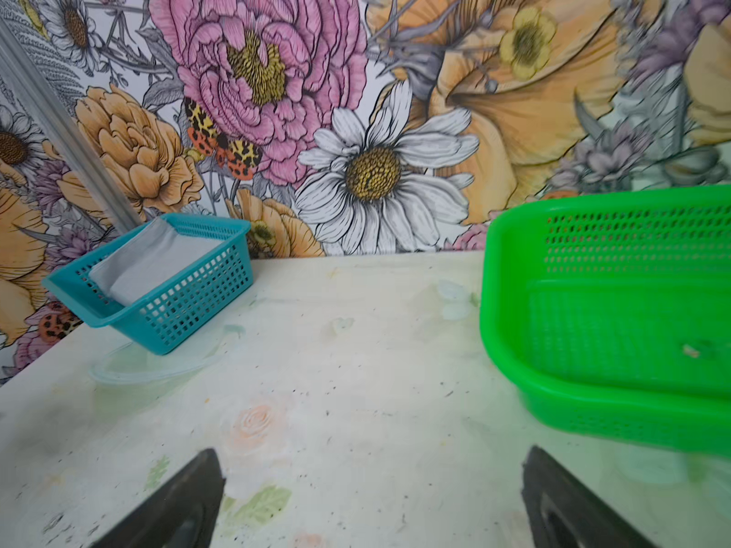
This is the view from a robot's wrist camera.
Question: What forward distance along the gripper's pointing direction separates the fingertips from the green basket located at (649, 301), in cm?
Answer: 23.5 cm

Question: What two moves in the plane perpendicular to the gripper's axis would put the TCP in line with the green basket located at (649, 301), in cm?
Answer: right: 31.4 cm, then down: 7.7 cm

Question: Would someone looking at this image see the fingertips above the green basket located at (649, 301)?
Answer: no

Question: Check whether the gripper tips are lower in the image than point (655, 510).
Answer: no

